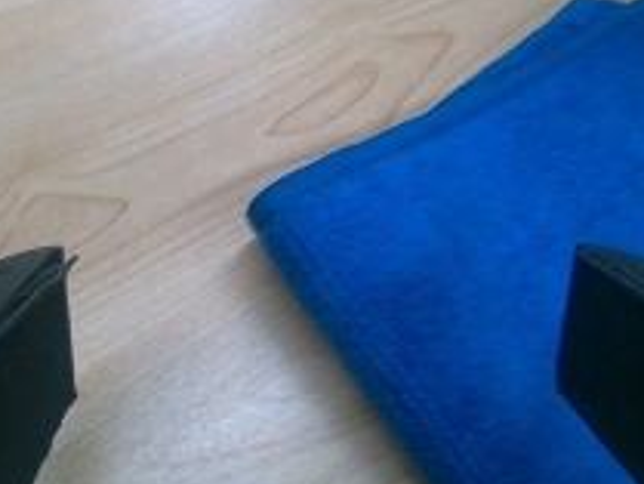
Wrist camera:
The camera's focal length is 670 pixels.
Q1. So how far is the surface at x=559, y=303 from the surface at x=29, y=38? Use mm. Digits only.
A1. 133

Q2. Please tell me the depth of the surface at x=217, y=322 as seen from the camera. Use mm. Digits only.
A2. 132

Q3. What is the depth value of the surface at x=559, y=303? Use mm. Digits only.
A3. 129

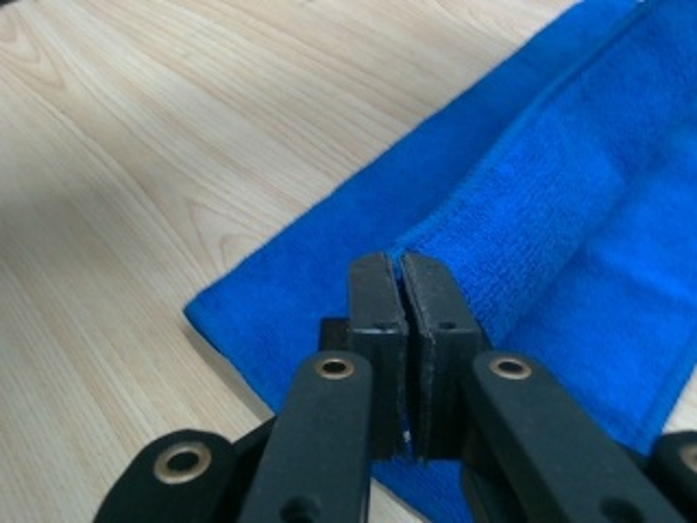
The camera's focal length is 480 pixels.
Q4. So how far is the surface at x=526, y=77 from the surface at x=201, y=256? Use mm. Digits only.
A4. 200

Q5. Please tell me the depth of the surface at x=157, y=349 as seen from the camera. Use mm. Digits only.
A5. 175

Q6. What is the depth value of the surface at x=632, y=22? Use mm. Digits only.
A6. 195

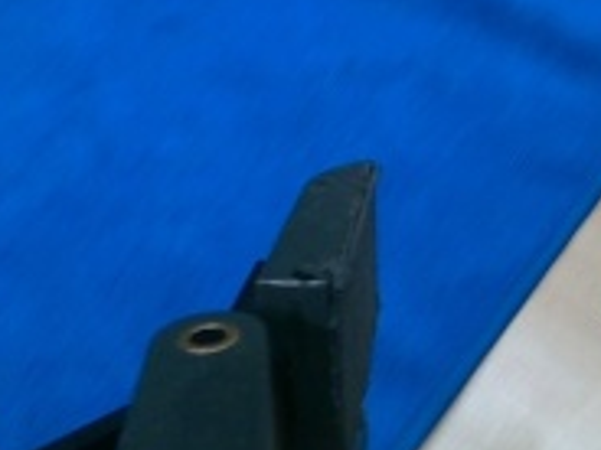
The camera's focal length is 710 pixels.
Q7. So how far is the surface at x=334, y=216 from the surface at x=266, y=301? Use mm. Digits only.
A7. 16

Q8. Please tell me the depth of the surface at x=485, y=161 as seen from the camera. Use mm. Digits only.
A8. 206

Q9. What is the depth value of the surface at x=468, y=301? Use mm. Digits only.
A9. 188

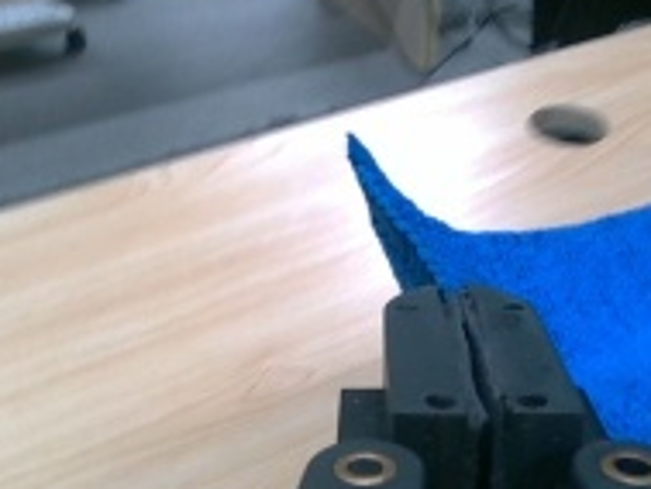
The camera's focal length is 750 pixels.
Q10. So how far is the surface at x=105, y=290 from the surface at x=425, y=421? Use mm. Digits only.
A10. 310

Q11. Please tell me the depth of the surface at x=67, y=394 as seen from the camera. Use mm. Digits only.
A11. 316

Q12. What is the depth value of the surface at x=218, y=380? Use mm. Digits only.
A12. 318

